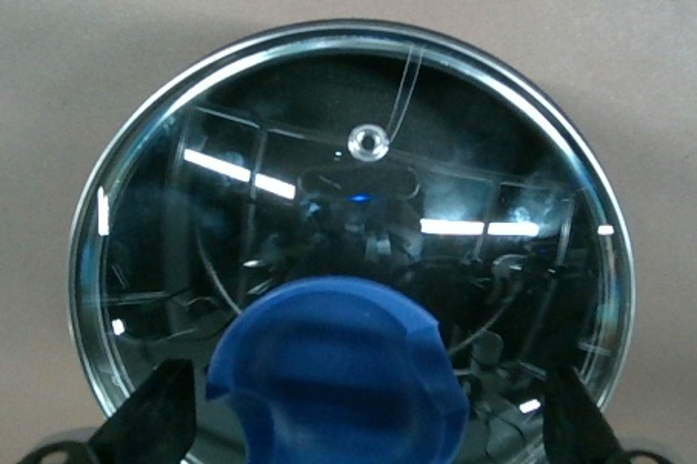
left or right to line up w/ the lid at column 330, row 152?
Left
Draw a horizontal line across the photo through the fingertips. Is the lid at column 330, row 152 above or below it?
Above
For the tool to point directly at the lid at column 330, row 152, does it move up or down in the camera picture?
Up
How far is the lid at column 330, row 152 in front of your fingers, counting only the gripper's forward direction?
0.015 m
